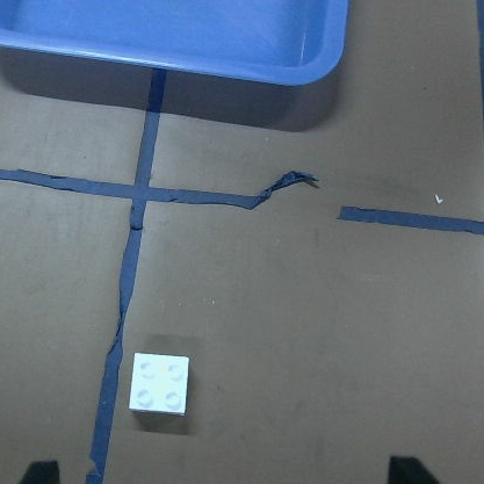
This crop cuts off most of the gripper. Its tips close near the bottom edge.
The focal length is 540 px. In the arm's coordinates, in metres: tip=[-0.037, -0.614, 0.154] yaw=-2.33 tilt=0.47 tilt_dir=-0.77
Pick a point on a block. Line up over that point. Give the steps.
Block: at (159, 374)
Spot straight below the gripper: (204, 481)
Error right in the picture ≈ -0.024 m
Error up in the picture ≈ 0.057 m
Picture right, in the arm's axes = (cos(yaw), sin(yaw)) = (cos(-2.33), sin(-2.33)) = (-0.688, -0.725)
Picture up, in the arm's axes = (-sin(yaw), cos(yaw)) = (0.725, -0.688)
Move = error right × picture right + error up × picture up = -0.024 × (-0.688, -0.725) + 0.057 × (0.725, -0.688) = (0.058, -0.022) m
Target = tip + move = (-0.037, -0.614) + (0.058, -0.022) = (0.021, -0.636) m
Length of the move = √(0.058² + (-0.022)²) = 0.062 m
Lined up to begin with (within 0.02 m)? 0.062 ≥ 0.02, so no
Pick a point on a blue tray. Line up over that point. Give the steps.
Blue tray: at (273, 41)
Spot straight below the gripper: (204, 481)
Error right in the picture ≈ 0.061 m
Error up in the picture ≈ 0.308 m
Picture right, in the arm's axes = (cos(yaw), sin(yaw)) = (cos(-2.33), sin(-2.33)) = (-0.688, -0.725)
Picture up, in the arm's axes = (-sin(yaw), cos(yaw)) = (0.725, -0.688)
Move = error right × picture right + error up × picture up = 0.061 × (-0.688, -0.725) + 0.308 × (0.725, -0.688) = (0.181, -0.256) m
Target = tip + move = (-0.037, -0.614) + (0.181, -0.256) = (0.144, -0.870) m
Length of the move = √(0.181² + (-0.256)²) = 0.314 m
Lined up to begin with (within 0.02 m)? 0.314 ≥ 0.02, so no
